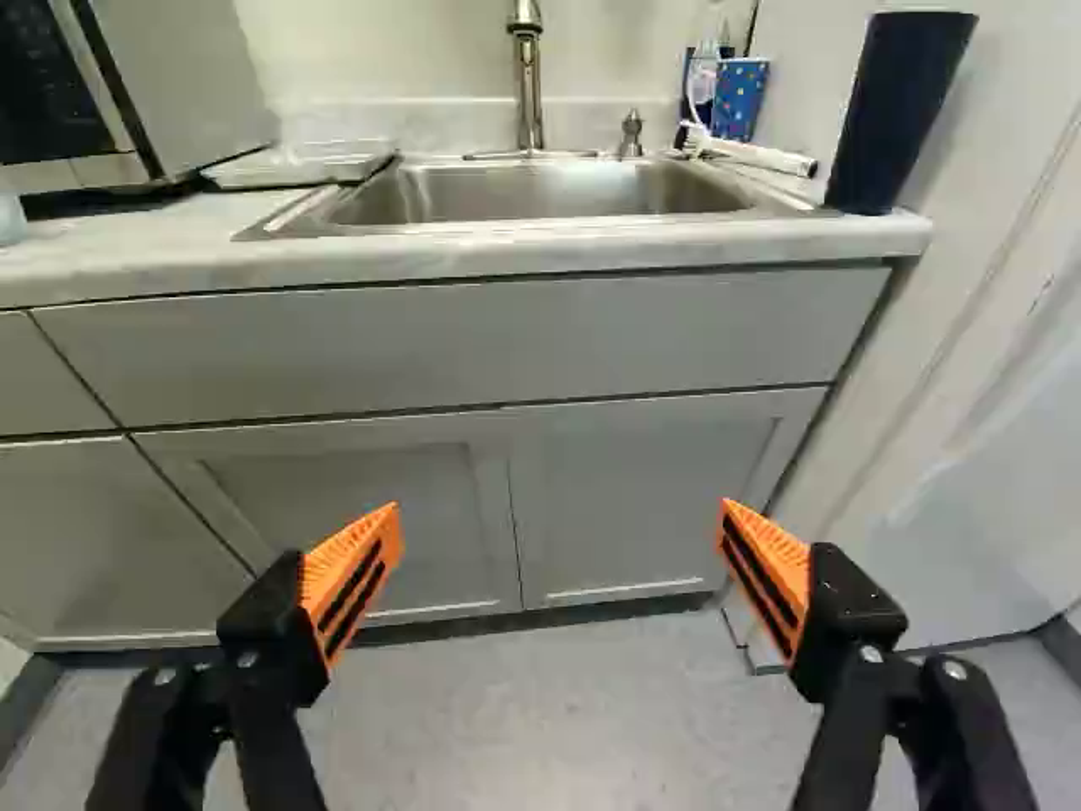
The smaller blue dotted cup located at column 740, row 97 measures 8.3 cm across.
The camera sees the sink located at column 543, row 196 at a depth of 77.5 cm.
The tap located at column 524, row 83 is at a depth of 67.1 cm.
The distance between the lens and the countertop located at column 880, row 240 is 42.7 cm.
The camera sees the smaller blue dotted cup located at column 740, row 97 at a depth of 68.8 cm.
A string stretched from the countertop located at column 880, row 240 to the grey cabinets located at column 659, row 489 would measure 41.9 cm.
